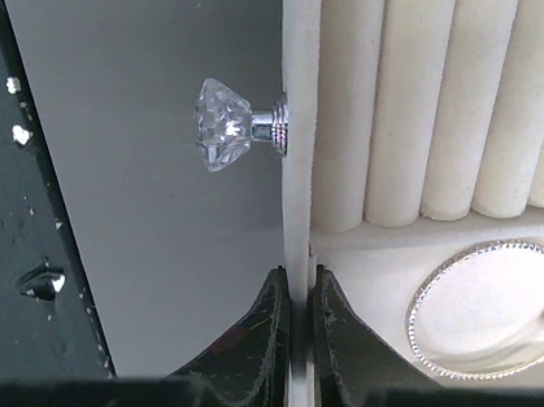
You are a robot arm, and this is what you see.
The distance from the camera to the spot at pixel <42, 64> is 16.9 cm.
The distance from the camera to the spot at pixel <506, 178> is 17.6 cm.
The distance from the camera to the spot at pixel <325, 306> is 10.9 cm.
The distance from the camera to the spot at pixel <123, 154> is 19.2 cm.
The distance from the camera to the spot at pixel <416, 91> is 16.0 cm.
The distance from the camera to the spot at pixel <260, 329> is 9.6 cm.
